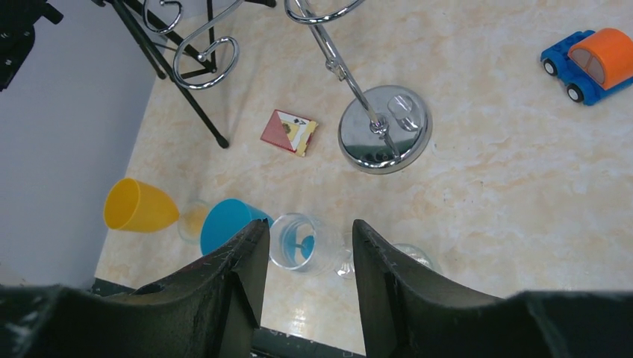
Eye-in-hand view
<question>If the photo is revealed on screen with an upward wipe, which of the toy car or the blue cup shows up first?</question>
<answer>the blue cup</answer>
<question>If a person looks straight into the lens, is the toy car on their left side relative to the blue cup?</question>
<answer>yes</answer>
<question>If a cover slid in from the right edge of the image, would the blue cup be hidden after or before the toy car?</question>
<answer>after</answer>
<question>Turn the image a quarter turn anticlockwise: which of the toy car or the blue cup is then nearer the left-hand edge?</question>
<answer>the toy car</answer>
